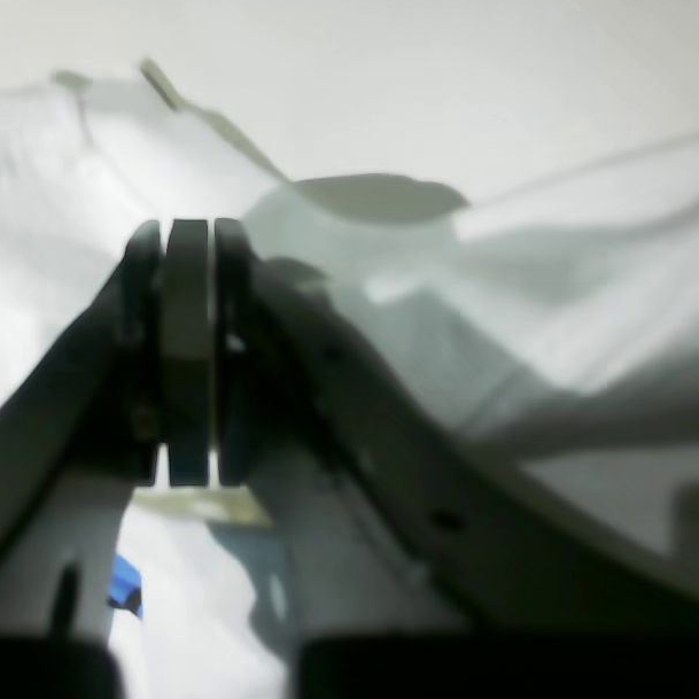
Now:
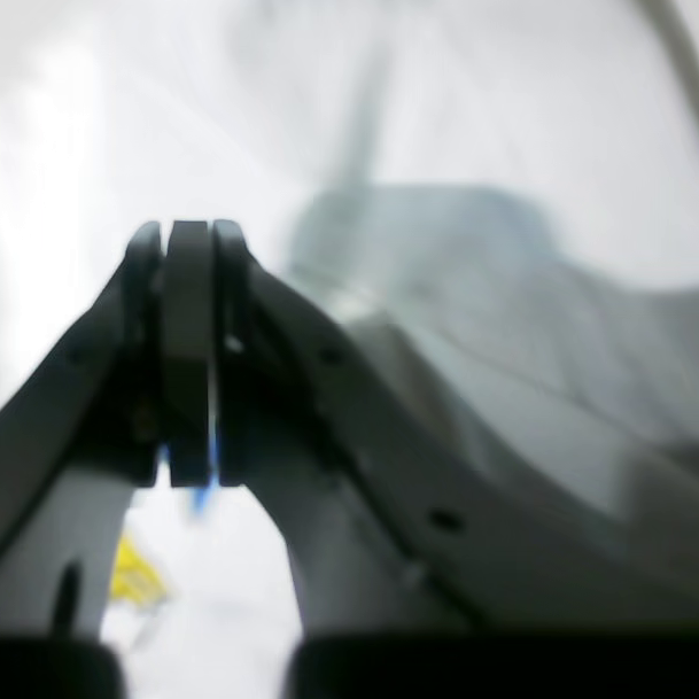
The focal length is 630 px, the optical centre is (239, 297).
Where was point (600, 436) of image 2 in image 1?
hidden
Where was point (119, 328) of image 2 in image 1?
on the gripper
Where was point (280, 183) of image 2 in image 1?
hidden
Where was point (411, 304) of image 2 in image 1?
hidden
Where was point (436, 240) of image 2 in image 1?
hidden
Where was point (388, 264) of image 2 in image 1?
hidden
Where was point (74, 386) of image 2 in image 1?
on the gripper
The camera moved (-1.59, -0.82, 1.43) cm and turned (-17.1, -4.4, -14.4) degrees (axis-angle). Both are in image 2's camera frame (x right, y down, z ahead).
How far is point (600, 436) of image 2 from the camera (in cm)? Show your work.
Same point in image 1: hidden, so can't triangulate
Depth by eye ≈ 10.8 cm
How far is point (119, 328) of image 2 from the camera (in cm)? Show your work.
Same point in image 1: it moves with the camera, so can't triangulate
Depth by eye ≈ 8.9 cm
